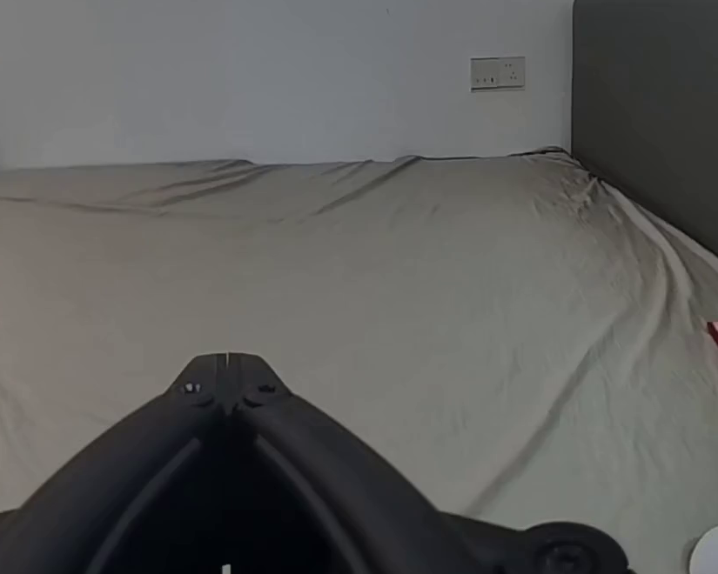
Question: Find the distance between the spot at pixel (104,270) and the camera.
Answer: The spot at pixel (104,270) has a depth from the camera of 87.7 cm.

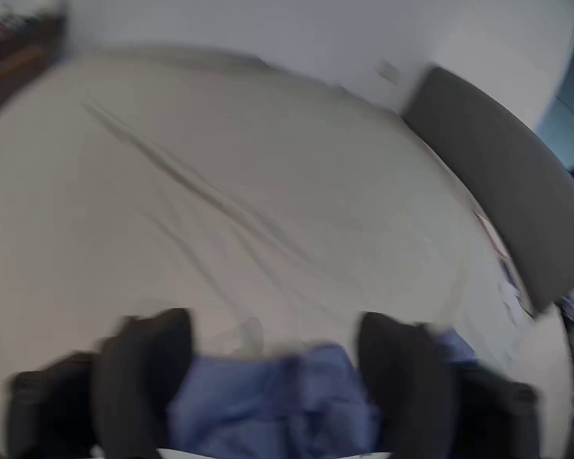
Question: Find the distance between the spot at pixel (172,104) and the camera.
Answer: The spot at pixel (172,104) has a depth from the camera of 41.1 cm.

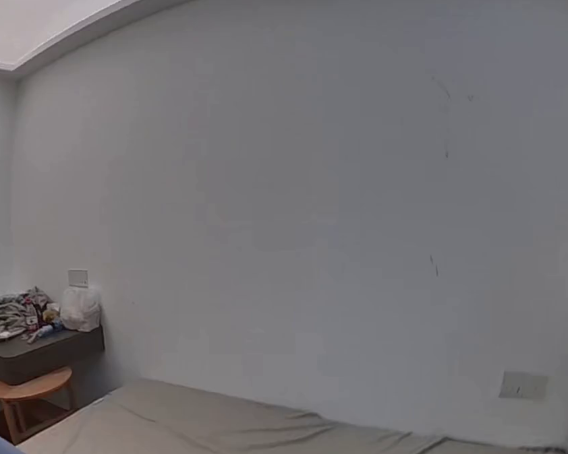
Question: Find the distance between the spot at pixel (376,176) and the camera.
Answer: The spot at pixel (376,176) has a depth from the camera of 136.7 cm.

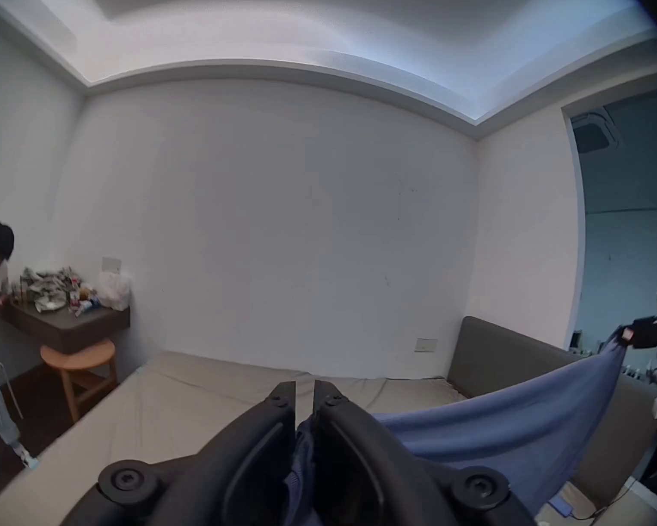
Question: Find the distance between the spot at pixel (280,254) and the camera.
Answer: The spot at pixel (280,254) has a depth from the camera of 137.7 cm.

